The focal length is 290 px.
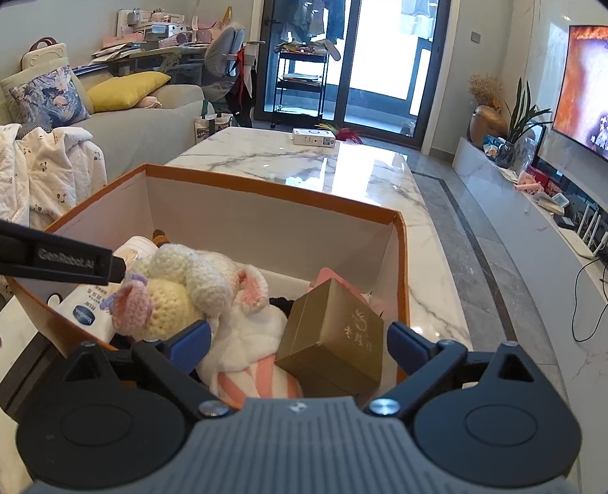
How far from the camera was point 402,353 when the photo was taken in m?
0.105

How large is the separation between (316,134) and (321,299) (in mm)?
681

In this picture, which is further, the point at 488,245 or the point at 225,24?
the point at 225,24

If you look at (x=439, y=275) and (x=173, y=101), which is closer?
(x=439, y=275)

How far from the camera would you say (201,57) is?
1.546 metres

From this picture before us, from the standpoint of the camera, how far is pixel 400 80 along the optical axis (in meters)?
2.344

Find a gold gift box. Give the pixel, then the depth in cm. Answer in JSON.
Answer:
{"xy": [332, 335], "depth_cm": 15.9}

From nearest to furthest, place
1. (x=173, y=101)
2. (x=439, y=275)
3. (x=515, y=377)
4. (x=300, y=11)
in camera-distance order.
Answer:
1. (x=515, y=377)
2. (x=439, y=275)
3. (x=173, y=101)
4. (x=300, y=11)

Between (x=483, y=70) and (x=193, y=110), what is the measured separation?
7.693ft

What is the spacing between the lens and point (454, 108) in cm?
212.7

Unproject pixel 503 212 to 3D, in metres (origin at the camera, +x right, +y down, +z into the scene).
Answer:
(1.125, -0.203, 1.354)

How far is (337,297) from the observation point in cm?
18.5

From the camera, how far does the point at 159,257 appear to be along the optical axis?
0.569ft

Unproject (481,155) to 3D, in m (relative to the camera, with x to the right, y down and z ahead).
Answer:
(1.257, -0.657, 1.703)

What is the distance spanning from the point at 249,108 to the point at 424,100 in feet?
5.296

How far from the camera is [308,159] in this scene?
0.685 metres

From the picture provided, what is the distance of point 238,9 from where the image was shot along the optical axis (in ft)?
6.424

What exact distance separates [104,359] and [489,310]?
3.718 ft
